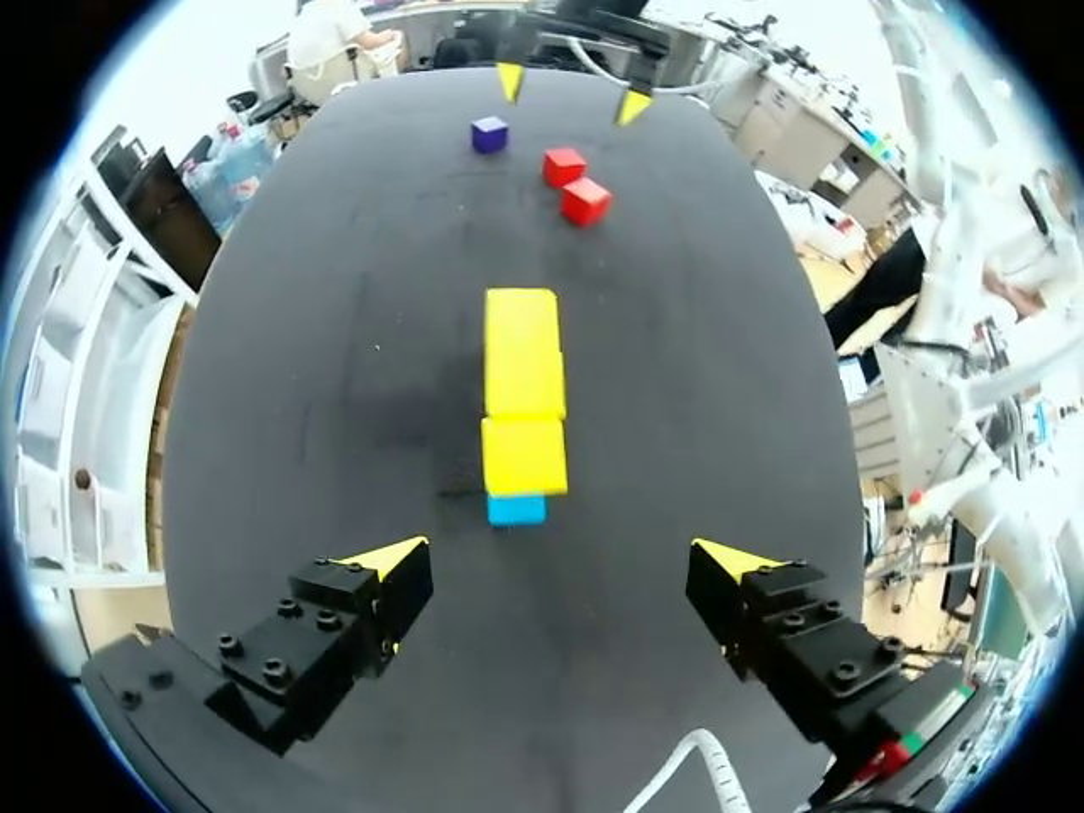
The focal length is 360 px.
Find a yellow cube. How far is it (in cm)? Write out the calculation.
Pixel: (520, 449)
Edge pixels: (483, 457), (564, 457)
Size in pixels = 564 - 483 = 81 px
Real size ≈ 3.2 cm
Depth = focal length × real size / size in pixels = 360 × 3.2 / 81 = 14.2 cm
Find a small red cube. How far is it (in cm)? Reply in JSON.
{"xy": [585, 202], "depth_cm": 26.4}
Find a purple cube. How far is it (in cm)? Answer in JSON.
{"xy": [486, 131], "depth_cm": 27.8}
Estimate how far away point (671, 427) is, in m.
0.25
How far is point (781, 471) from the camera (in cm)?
25.8
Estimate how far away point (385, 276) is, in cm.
24.9
